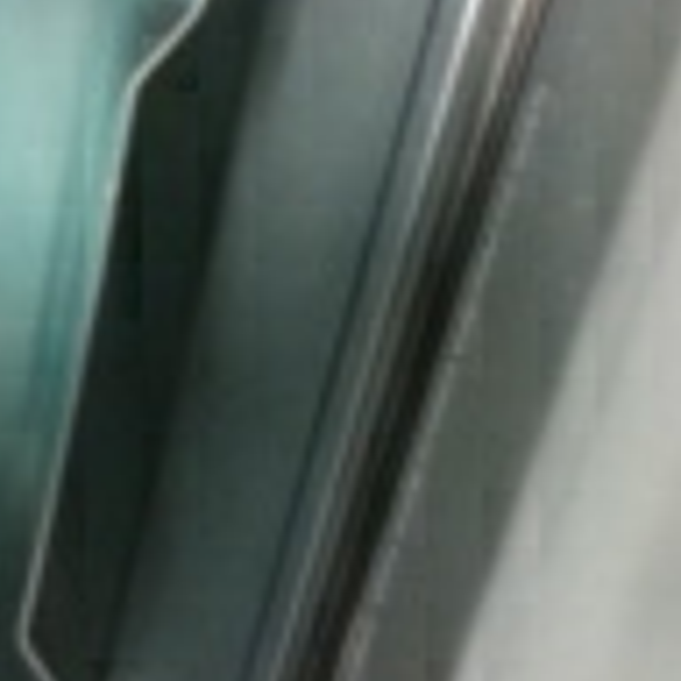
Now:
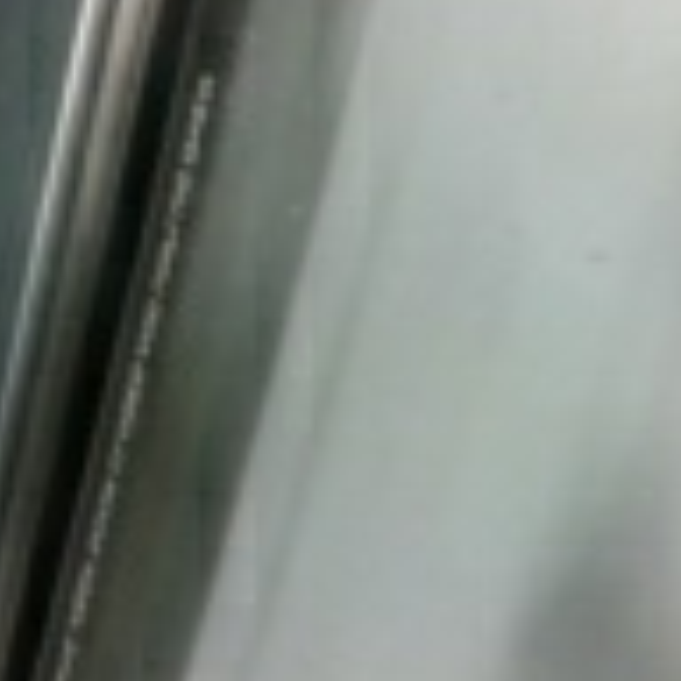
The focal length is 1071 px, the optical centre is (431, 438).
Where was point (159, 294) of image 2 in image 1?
[477, 295]
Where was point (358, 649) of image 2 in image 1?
[673, 637]
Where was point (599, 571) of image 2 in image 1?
out of view
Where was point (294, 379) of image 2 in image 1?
[616, 379]
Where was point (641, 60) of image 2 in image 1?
out of view
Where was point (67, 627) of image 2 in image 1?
[370, 606]
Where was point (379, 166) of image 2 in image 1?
out of view
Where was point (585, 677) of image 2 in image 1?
out of view
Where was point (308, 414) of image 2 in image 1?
[629, 413]
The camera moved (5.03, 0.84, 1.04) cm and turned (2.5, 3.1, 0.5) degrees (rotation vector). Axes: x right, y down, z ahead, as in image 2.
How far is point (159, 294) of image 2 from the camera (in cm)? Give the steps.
In image 1: (477, 295)
Lens distortion: small
With the camera's turn undone = (477, 295) rotated by (-2.5, -3.1, -0.5) degrees = (418, 342)
Disparity in x = 418 - 159 = 259 px
Pixels from centre = 418 - 431 = -13 px
Depth = (focal length × move right - pixels from centre × move ahead) / disparity = (1071 × 5.03 - (-13) × 1.04) / 259 = (5387.13 - (-13.52)) / 259 = 5400.65 / 259 = 20.9 cm
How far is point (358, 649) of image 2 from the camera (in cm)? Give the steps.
In image 1: (673, 637)
Lens distortion: small
With the camera's turn undone = (673, 637) rotated by (-2.5, -3.1, -0.5) degrees = (617, 681)
Disparity in x = 617 - 358 = 259 px
Pixels from centre = 617 - 431 = 186 px
Depth = (focal length × move right - pixels from centre × move ahead) / disparity = (1071 × 5.03 - 186 × 1.04) / 259 = (5387.13 - 193.44) / 259 = 5193.69 / 259 = 20.1 cm
